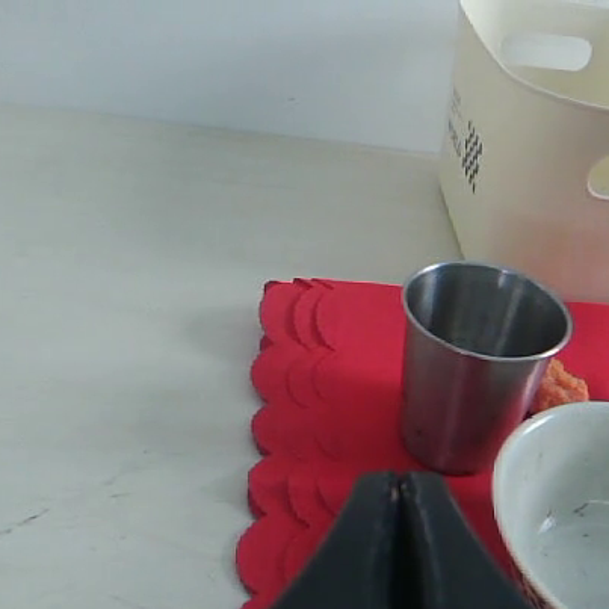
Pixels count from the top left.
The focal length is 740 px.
Operator: Determine the length of the cup. Use centimetres. Number only.
Robot: 9.4
Operator: Looking at the picture, what's the actual width of the cup, in centimetres? Number only.
Robot: 6.1
Operator: Quick one: depth of the cup, in centimetres? Number only.
Robot: 35.8
